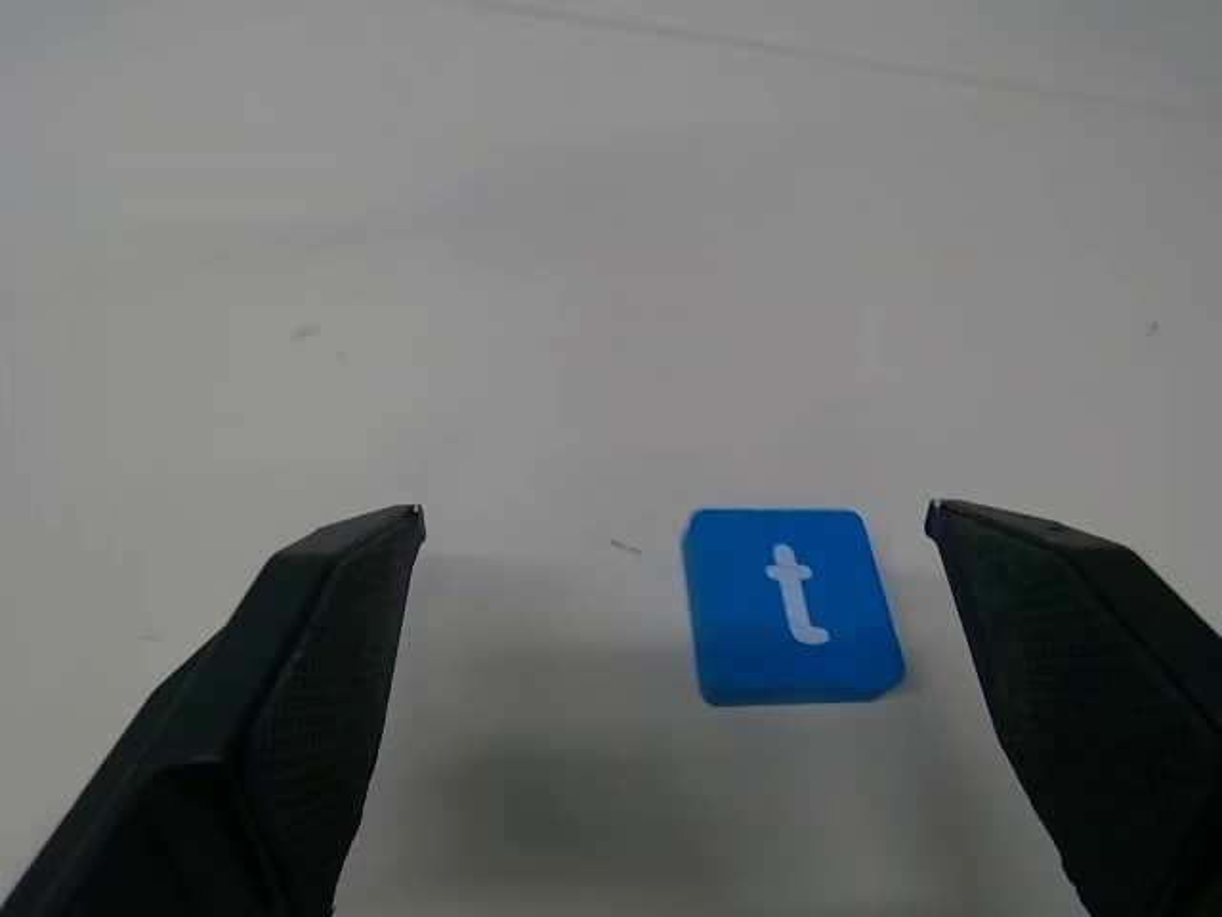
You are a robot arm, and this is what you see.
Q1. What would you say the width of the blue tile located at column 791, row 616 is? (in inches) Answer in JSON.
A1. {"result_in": 1.3}

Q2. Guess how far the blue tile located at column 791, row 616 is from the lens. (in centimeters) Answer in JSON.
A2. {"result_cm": 12.2}

